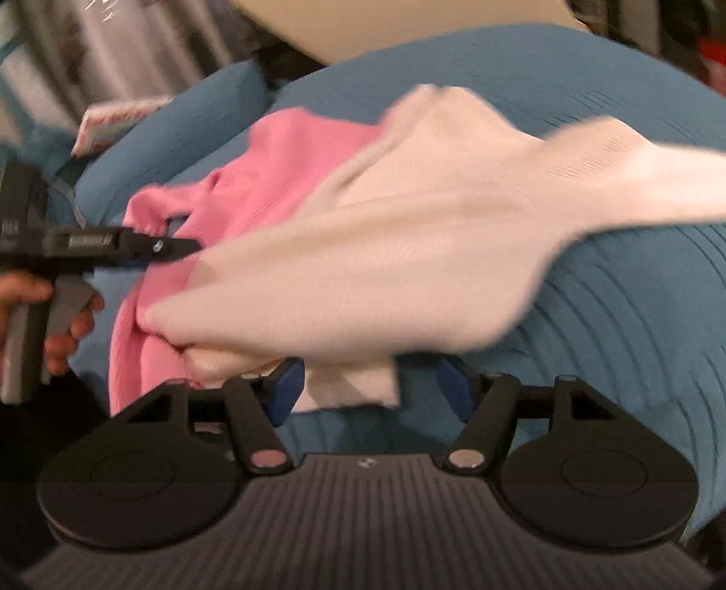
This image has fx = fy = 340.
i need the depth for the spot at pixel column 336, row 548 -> The depth of the spot at pixel column 336, row 548 is 39 millimeters.
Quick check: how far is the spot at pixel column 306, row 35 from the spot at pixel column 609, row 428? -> Measured in 3D, the distance from the spot at pixel column 306, row 35 to the spot at pixel column 609, row 428 is 963 millimeters.
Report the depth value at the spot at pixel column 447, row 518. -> The z-distance from the camera to the spot at pixel column 447, row 518 is 44 millimeters.
